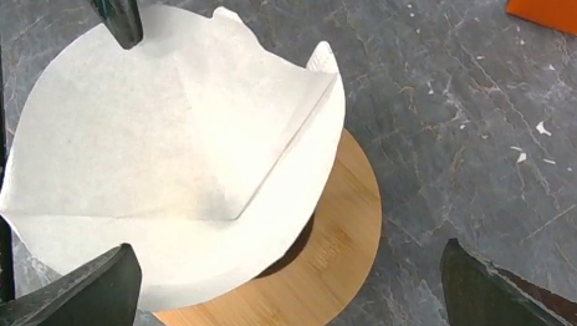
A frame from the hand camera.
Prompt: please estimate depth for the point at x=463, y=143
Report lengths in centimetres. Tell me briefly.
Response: 34.9 cm or so.

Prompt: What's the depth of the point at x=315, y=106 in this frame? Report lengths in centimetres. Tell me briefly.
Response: Depth: 16.0 cm.

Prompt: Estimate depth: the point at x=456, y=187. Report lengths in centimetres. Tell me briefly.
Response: About 33.9 cm from the camera.

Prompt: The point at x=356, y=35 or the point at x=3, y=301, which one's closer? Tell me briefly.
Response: The point at x=3, y=301 is closest.

